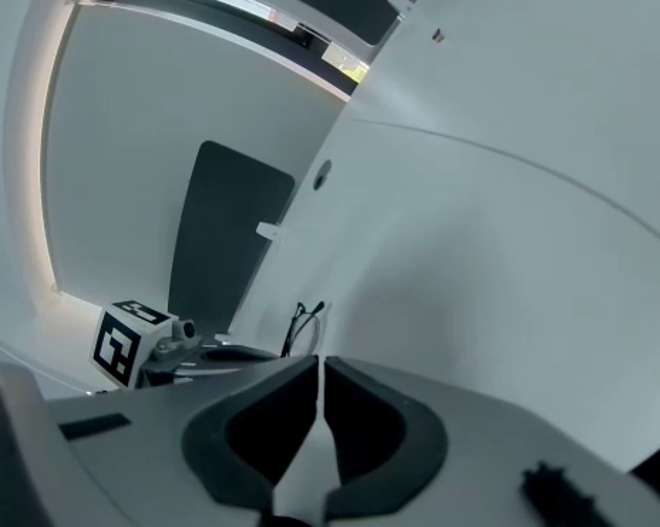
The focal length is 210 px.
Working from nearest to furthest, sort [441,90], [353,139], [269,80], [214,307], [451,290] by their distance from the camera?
[451,290] < [441,90] < [353,139] < [269,80] < [214,307]

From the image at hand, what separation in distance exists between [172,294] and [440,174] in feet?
2.507

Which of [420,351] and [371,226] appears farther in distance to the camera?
[371,226]

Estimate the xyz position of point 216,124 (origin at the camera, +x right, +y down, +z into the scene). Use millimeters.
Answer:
(-336, -411, 515)

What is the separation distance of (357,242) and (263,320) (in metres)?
0.316

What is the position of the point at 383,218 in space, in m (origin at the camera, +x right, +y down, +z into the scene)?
(0.056, -0.047, 0.216)

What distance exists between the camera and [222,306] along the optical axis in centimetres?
68.0

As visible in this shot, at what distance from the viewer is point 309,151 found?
25.08 inches

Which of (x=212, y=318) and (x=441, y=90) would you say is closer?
(x=441, y=90)

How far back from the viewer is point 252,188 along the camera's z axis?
19.08 inches

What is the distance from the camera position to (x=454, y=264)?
13.5 centimetres

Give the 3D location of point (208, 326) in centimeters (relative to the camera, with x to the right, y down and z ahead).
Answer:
(-45.1, 23.8, 72.1)

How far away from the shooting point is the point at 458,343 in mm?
117

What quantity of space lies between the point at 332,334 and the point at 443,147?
221 millimetres

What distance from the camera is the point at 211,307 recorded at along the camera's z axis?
672 millimetres

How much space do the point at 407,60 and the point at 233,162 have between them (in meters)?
0.406

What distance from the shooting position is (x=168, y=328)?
18.8 cm

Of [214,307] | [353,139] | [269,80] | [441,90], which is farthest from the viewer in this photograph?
[214,307]

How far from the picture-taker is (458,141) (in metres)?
0.151

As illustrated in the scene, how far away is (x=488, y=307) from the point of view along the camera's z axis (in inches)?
4.23

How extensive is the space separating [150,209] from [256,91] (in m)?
0.526

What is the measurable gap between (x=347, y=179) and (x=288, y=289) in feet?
0.715
